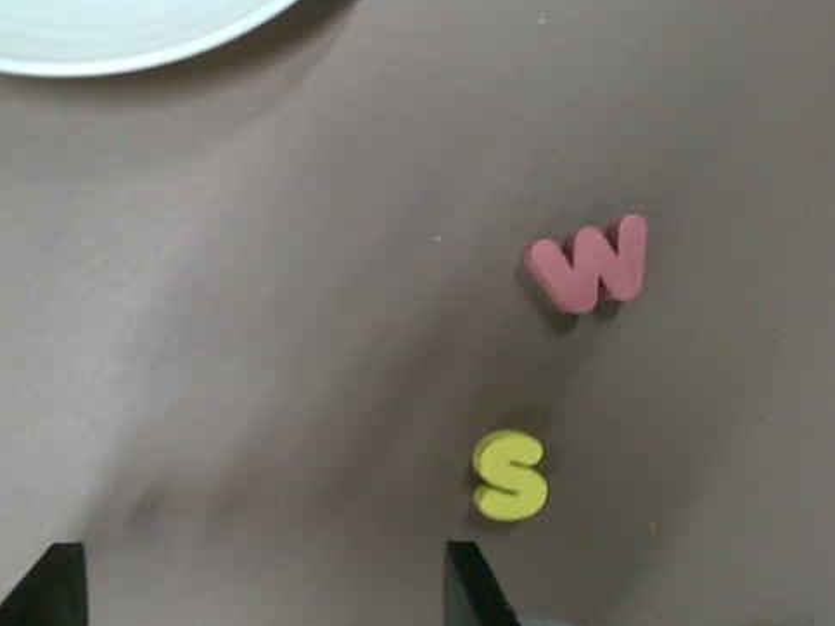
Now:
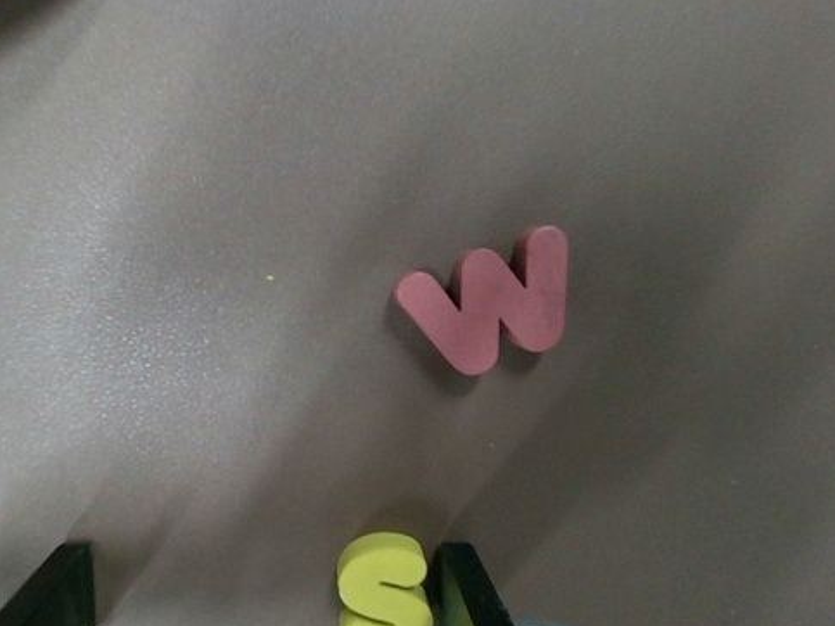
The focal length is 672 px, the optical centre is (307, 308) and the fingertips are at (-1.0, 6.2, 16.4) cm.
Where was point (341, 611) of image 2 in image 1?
[478, 485]
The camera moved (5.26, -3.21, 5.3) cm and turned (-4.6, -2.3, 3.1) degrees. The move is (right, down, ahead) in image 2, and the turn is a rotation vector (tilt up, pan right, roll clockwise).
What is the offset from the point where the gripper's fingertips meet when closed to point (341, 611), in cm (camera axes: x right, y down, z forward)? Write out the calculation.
Match in image 1: (478, 485)
Lens distortion: small
Corrected for the turn = (478, 485) rotated by (4.6, 2.3, -3.1) degrees = (512, 420)
Parallax in y = 420 - 611 = -191 px
Pixels from centre = 420 - 308 = 112 px
Depth = (focal length * move down - pixels from centre * move ahead) / parallax = (672 * (-3.21) - 112 * 5.3) / (-191) = (-2157.12 - 593.6) / (-191) = -2750.72 / (-191) = 14.4 cm
Right of the camera = (x - centre x) * depth / focal length = (341 - 307) * 14.4 / 672 = 0.7 cm
Down from the camera = (y - centre y) * depth / focal length = (611 - 308) * 14.4 / 672 = 6.5 cm
From the fingertips = (right, down, depth) - fingertips = (0.7, 6.5, 14.4) - (-1.0, 6.2, 16.4) = (1.7, 0.3, -2.0) cm
Would closing now pinch that exact spot? yes
